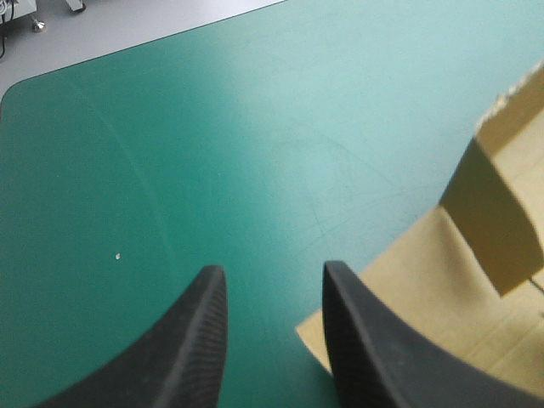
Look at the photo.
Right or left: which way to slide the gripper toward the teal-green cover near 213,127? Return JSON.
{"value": "left"}

